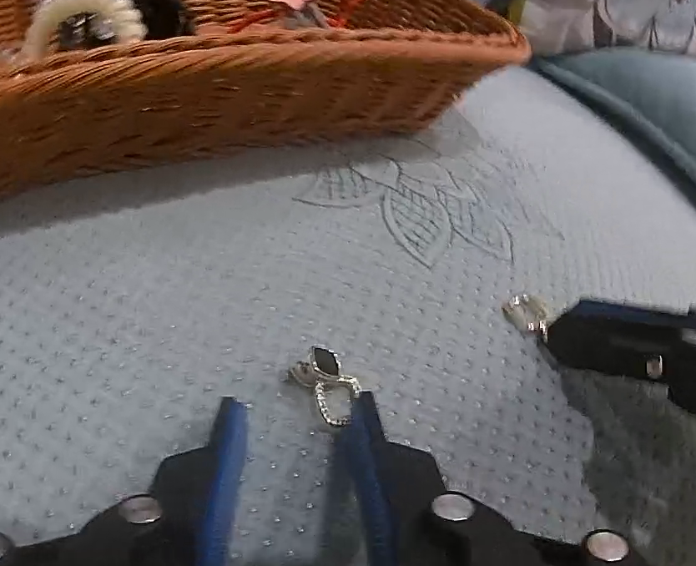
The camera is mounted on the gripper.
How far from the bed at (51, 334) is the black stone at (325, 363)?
80 mm
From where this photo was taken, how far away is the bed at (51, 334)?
129 mm
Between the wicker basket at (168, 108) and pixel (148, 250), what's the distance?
49 mm
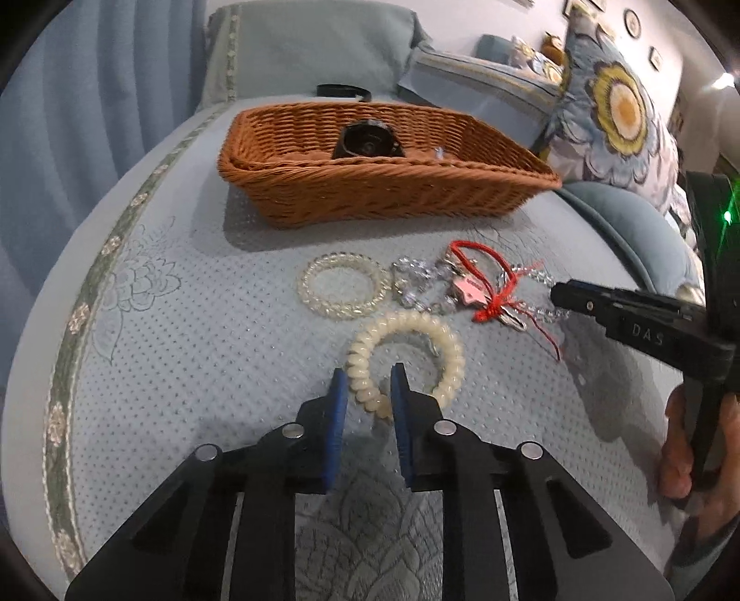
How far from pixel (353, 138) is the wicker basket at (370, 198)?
69 mm
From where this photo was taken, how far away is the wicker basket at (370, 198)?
187 mm
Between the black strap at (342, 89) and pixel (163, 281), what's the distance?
913 mm
